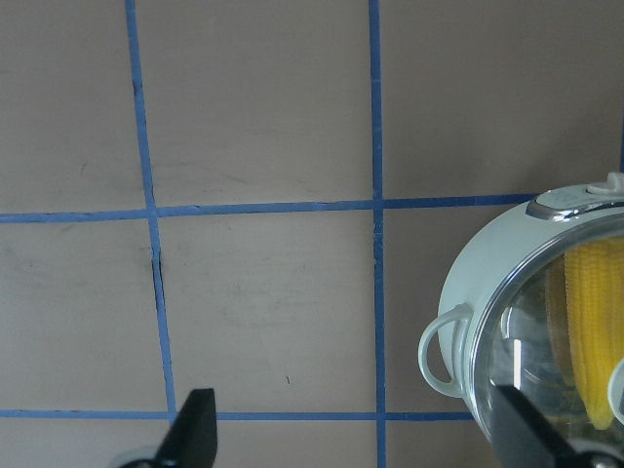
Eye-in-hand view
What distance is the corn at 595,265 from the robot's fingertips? 30.3 cm
